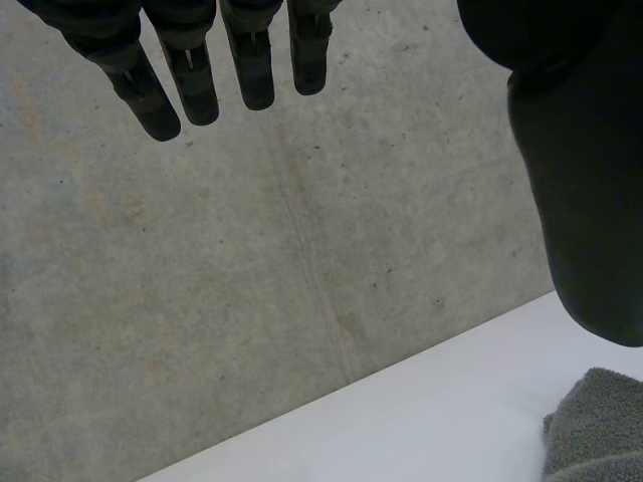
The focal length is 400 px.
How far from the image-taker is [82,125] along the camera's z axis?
0.617m

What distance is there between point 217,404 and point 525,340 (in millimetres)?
532

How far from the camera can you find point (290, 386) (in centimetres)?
69.1

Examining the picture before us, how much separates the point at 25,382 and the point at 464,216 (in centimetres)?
80.4

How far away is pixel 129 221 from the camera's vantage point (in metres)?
0.631

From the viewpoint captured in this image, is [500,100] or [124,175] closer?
[124,175]

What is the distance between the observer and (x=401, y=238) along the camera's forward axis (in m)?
0.752

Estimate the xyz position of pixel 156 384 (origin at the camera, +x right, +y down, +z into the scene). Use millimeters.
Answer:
(-270, 227, 635)

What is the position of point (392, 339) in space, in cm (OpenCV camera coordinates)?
(13.1, 18.0, 74.2)

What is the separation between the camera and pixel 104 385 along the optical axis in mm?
617

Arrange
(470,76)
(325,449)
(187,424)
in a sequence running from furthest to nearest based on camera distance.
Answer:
(470,76) → (187,424) → (325,449)

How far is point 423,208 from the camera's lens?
765mm

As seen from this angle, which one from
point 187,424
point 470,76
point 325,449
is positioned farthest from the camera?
point 470,76

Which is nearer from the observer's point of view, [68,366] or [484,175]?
[68,366]

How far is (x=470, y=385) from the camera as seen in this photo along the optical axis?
58.3 centimetres

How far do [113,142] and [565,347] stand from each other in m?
0.783

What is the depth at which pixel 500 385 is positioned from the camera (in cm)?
55.9

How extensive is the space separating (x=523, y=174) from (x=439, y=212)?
0.719 ft

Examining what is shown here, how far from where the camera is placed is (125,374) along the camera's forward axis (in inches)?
24.58

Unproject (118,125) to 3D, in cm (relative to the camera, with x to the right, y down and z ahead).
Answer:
(-32.9, -19.2, 63.0)

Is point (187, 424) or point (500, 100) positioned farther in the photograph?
point (500, 100)

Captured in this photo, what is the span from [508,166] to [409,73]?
282 millimetres

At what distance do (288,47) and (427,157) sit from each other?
32.9cm
